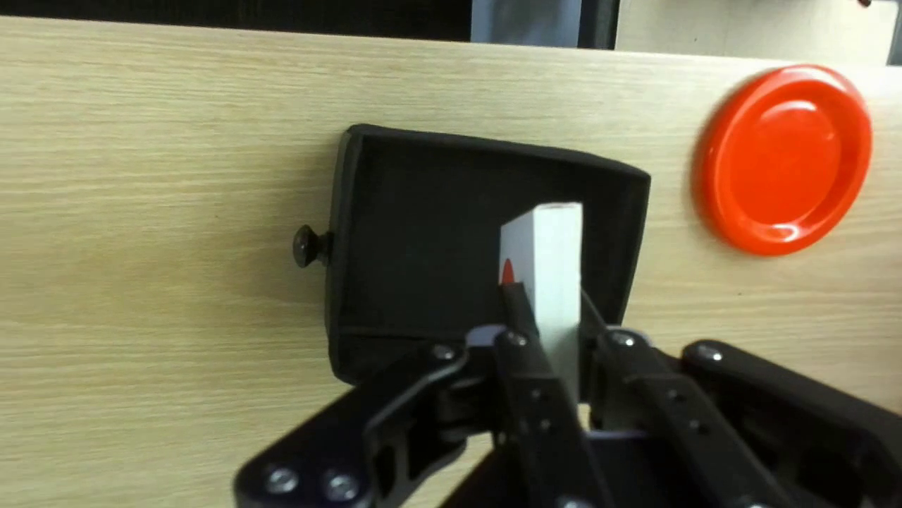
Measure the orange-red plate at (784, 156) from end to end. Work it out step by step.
Actual size ≈ 13.7 cm
Edge pixels: (740, 247), (829, 69)
Size in pixels = √((829 - 740)² + (247 - 69)²) = 199 px
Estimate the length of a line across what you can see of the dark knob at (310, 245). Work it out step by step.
Actual size ≈ 1.9 cm
Edge pixels: (308, 265), (313, 231)
Size in pixels = √((313 - 308)² + (265 - 231)²) = 34 px
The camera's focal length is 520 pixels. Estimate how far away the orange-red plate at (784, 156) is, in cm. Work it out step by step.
Depth = focal length · actual size / size in pixels = 520 · 13.7 / 199 = 35.8 cm
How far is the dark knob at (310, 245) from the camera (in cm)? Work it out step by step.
Depth = focal length · actual size / size in pixels = 520 · 1.9 / 34 = 29.1 cm
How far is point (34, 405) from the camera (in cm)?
31.3
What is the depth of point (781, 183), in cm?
38.8
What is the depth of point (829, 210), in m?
0.40
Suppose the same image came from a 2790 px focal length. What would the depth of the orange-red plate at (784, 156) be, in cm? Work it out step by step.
Depth = focal length · actual size / size in pixels = 2790 · 13.7 / 199 = 192.1 cm
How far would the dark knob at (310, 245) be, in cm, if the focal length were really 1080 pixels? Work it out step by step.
Depth = focal length · actual size / size in pixels = 1080 · 1.9 / 34 = 60.4 cm
